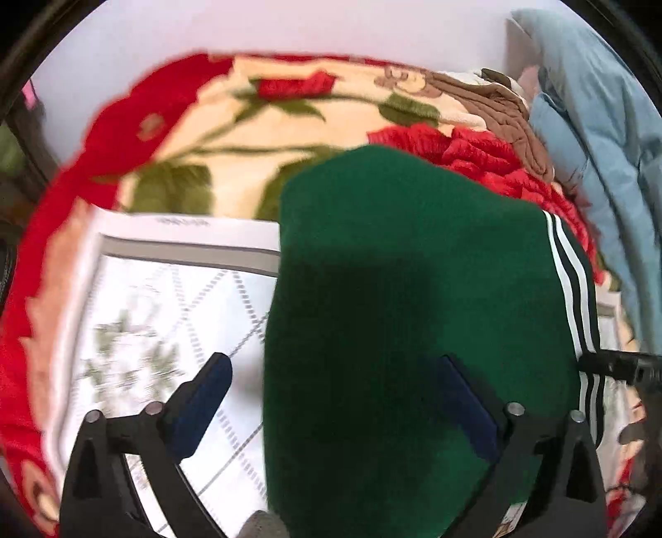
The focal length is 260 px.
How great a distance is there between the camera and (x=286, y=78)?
359 millimetres

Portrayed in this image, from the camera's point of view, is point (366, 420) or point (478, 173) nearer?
point (366, 420)

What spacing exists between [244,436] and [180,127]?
17.09 inches

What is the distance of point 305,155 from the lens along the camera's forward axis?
0.900ft

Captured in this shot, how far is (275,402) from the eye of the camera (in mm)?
116

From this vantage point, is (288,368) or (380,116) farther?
(380,116)

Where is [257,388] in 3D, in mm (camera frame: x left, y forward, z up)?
(54, 164, -78)

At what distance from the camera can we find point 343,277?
0.140 meters

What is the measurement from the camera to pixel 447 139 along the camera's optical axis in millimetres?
317

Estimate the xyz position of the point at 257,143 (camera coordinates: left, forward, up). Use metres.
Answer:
(0.098, 0.282, 0.178)

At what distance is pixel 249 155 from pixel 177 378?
0.253 metres

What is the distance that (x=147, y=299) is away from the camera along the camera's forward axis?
181mm

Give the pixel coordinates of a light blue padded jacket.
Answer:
(599,145)

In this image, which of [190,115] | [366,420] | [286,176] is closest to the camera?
[366,420]

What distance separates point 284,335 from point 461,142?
0.363m

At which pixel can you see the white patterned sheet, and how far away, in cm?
[165,311], 17.9 cm

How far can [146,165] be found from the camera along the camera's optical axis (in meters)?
0.250

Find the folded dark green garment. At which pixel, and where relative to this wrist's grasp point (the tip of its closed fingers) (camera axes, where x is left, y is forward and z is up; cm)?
(393,269), offset (-3.5, 1.1, 4.1)

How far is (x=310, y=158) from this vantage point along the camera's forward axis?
272 millimetres

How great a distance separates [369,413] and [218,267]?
16.6 centimetres
